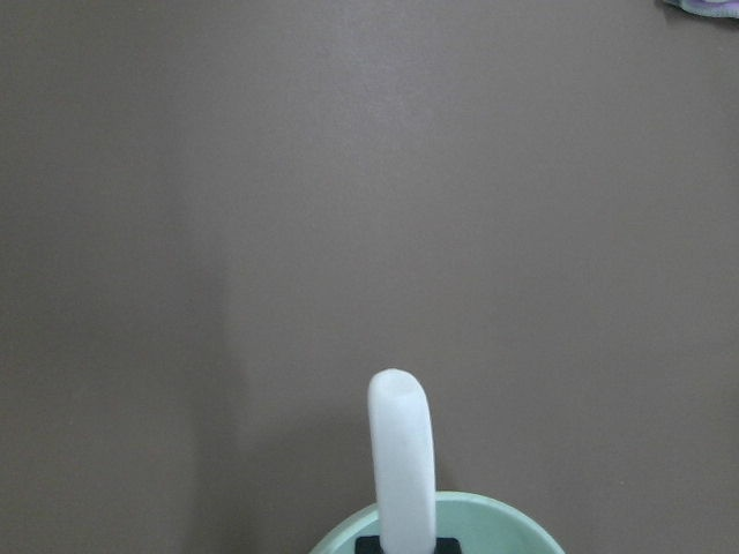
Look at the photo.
what is distance of the spot at column 4, row 351 to the camera
(A) 21.6 cm
(B) 12.7 cm
(C) 7.4 cm
=> (A) 21.6 cm
How far back from the lens is the spot at column 64, row 181?
(A) 46.0 cm
(B) 23.3 cm
=> (B) 23.3 cm
How far is it from the spot at column 4, row 351 over to the spot at column 296, row 341?
(A) 11.8 cm
(B) 20.3 cm
=> (A) 11.8 cm
How far off is the spot at column 345, row 464 from whoever took this picture?
(A) 24.6 cm
(B) 49.6 cm
=> (A) 24.6 cm
For the log: distance between the spot at column 177, row 427 and the spot at column 166, row 516?
(A) 2.5 cm
(B) 5.2 cm
(C) 3.6 cm
(D) 7.5 cm
=> (C) 3.6 cm
how far is the spot at column 471, row 139 from the spot at column 64, row 181 in real life
(A) 31.6 cm
(B) 20.1 cm
(C) 12.8 cm
=> (B) 20.1 cm
depth from camera for the spot at column 471, row 139
(A) 15.0 cm
(B) 29.4 cm
=> (B) 29.4 cm
